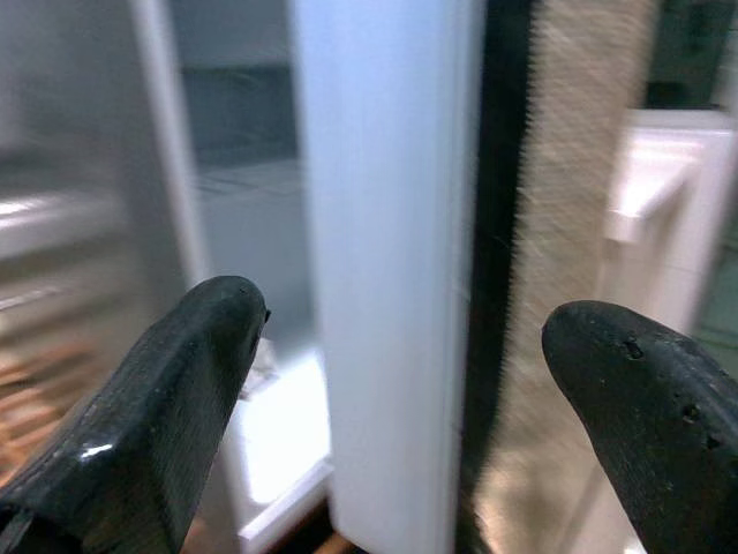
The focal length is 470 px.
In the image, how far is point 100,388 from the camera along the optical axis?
63mm

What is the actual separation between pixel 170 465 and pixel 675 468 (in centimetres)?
7.0

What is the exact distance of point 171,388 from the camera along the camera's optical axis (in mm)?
64

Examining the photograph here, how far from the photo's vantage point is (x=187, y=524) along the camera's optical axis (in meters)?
0.074

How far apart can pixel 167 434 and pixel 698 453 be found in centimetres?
7.0

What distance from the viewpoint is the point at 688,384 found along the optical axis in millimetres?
64

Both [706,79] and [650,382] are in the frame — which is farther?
[706,79]

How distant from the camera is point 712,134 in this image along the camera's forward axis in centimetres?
85.1

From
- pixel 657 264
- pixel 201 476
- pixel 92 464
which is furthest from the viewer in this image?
pixel 657 264

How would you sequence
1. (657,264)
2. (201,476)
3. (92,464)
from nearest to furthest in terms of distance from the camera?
(92,464) → (201,476) → (657,264)

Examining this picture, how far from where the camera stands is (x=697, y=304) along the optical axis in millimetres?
904

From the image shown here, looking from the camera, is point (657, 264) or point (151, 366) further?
point (657, 264)

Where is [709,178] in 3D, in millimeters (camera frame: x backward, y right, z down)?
(-850, 641, -173)

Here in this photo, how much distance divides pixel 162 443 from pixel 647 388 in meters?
0.071

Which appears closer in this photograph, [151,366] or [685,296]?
[151,366]

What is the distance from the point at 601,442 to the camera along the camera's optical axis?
0.265 ft

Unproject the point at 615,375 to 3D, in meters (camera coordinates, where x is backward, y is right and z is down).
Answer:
(-0.079, 0.043, 0.018)

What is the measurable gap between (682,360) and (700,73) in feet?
3.561

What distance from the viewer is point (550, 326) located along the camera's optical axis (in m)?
0.101

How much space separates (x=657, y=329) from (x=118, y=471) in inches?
3.21

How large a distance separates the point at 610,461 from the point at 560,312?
0.031 meters

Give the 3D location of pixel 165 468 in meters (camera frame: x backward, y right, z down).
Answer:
(-0.062, -0.026, 0.026)

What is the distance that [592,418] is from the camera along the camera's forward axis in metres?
0.084
